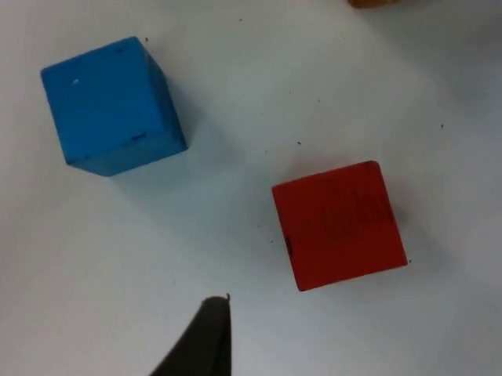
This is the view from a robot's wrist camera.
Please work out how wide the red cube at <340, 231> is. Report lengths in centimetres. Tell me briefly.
The real-world width of the red cube at <340, 231> is close to 4.8 cm.
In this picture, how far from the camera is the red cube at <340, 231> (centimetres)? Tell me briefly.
From the lens, the red cube at <340, 231> is about 21.1 cm away.
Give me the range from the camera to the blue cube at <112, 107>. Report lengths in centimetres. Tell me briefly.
The blue cube at <112, 107> lies at roughly 22.5 cm from the camera.
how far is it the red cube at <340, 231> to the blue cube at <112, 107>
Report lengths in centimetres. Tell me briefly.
distance from the red cube at <340, 231> to the blue cube at <112, 107> is roughly 12.0 cm
